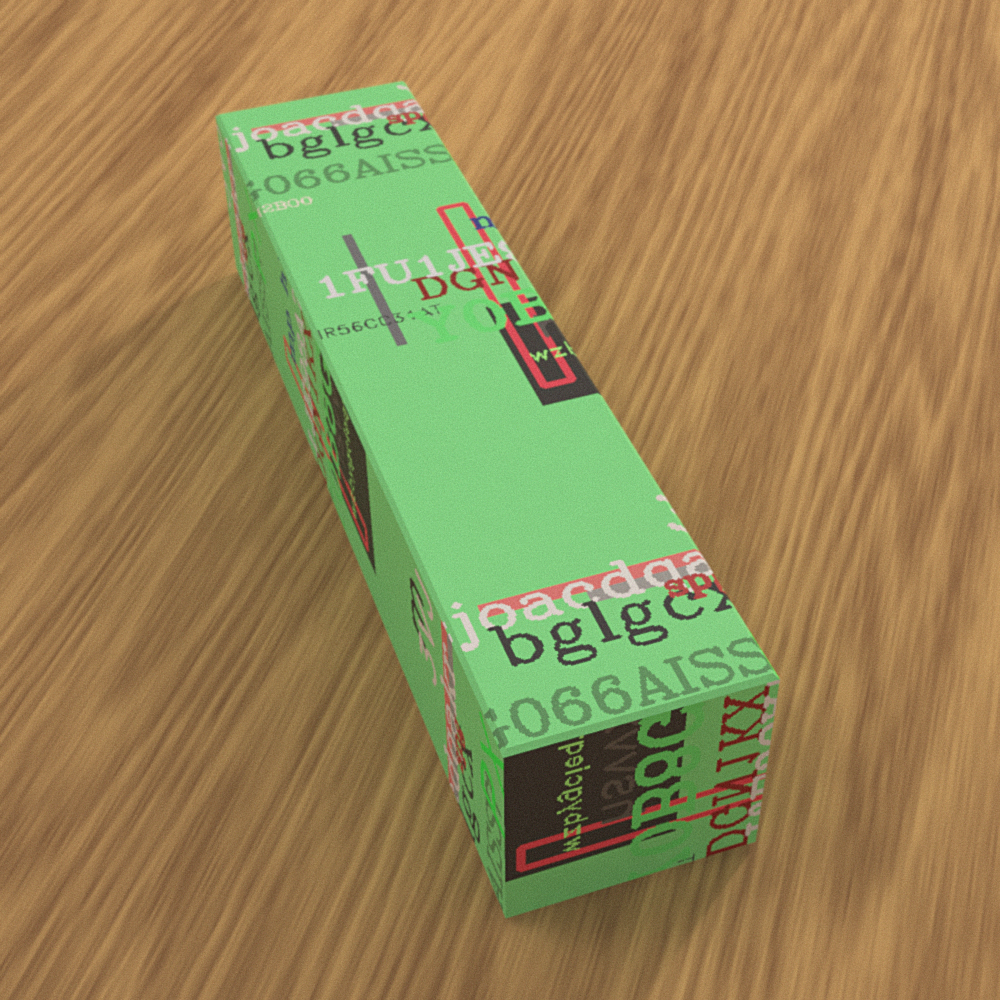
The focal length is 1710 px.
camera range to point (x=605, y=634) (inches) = 10
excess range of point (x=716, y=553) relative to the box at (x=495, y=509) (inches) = 2
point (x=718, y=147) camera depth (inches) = 16
